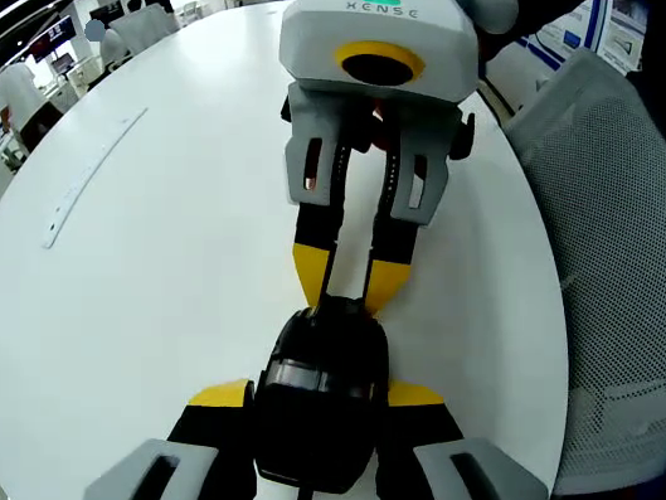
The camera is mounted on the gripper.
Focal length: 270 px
> Depth of the spot at pixel (x=465, y=215) from the viewer? Give it in cm.
Relative to the camera, the spot at pixel (x=465, y=215) sits at a depth of 21.3 cm.
> Length of the straight line joining the spot at pixel (x=140, y=389) and the spot at pixel (x=246, y=33)? Give it in cm.
Between the spot at pixel (x=140, y=389) and the spot at pixel (x=246, y=33), the distance is 89.3 cm.
> Which is further off, the spot at pixel (x=515, y=276) or the spot at pixel (x=246, y=33)?
Of the pair the spot at pixel (x=515, y=276) and the spot at pixel (x=246, y=33), the one farther out is the spot at pixel (x=246, y=33).
> Quick one: the spot at pixel (x=273, y=51) nearer the lens than the spot at pixel (x=173, y=289)?
no
> Estimate how far from the lens the spot at pixel (x=140, y=389) is. Give it in cm.
The z-distance from the camera to the spot at pixel (x=140, y=389) is 14.2 cm.
